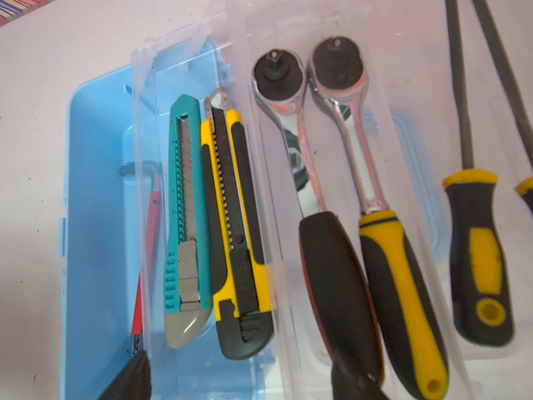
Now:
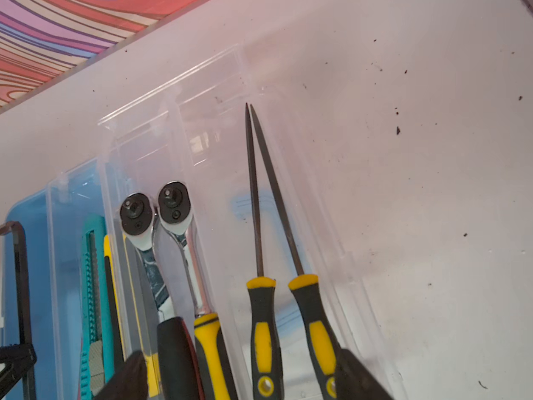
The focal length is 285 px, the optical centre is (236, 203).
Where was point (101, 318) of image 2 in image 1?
[194, 215]
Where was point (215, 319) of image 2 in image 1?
[394, 218]
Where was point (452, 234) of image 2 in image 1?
out of view
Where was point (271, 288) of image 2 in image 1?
[492, 186]
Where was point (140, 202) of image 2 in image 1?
[284, 61]
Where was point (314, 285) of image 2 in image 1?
out of view
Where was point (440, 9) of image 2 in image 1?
out of view
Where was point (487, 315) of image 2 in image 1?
out of view
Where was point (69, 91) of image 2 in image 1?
out of view
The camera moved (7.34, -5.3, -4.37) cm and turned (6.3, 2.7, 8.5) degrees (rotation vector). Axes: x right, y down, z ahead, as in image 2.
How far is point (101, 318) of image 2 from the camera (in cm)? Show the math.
Same point in image 1: (194, 215)
Lens distortion: small, but non-square pixels can throw off triangulation
Estimated depth ≈ 22.5 cm
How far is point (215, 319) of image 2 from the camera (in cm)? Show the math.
Same point in image 1: (394, 218)
Lens distortion: small, but non-square pixels can throw off triangulation
Estimated depth ≈ 16.3 cm
